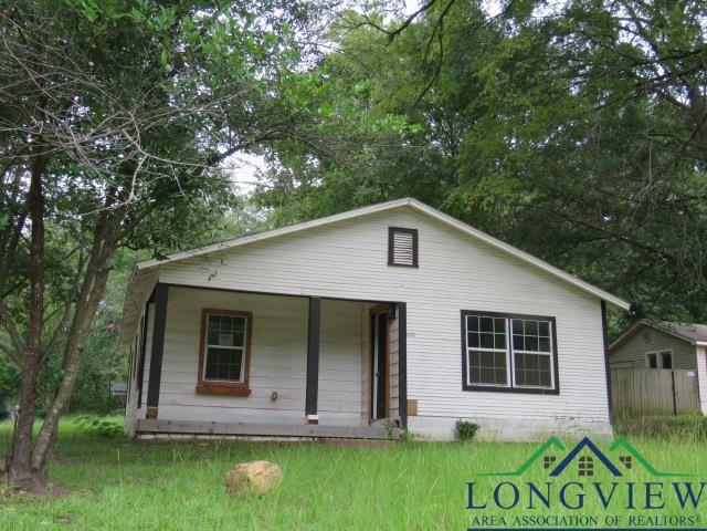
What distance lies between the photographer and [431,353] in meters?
13.3

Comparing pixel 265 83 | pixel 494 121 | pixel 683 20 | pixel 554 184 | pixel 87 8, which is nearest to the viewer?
pixel 87 8

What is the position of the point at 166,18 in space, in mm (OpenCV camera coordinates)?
(-1841, -2428, 6836)

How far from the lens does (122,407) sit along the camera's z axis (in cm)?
2867

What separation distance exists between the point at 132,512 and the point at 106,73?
5.07 meters

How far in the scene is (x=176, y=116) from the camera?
748cm

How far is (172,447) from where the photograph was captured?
35.1 ft

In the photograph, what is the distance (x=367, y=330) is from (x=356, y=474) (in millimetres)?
7249

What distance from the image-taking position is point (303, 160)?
11875 millimetres

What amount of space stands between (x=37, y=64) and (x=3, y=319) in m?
2.85

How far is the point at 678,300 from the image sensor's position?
18.9m

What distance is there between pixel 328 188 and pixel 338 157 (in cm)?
1189

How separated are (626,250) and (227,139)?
42.7ft

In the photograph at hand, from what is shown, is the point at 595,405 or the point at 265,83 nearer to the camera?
the point at 265,83

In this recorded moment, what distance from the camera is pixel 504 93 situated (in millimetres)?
13758

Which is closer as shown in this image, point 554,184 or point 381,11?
point 381,11

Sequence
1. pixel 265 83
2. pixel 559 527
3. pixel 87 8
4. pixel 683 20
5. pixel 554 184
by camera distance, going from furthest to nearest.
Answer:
pixel 554 184
pixel 683 20
pixel 265 83
pixel 87 8
pixel 559 527

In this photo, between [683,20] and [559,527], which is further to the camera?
[683,20]

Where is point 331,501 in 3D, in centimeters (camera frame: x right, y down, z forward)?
(-19, 205, 604)

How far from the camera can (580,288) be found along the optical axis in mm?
14422

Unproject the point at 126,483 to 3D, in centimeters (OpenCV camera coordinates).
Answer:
(-237, 228, 726)

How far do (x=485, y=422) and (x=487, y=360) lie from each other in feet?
3.96

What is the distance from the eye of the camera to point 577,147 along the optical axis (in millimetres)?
15383
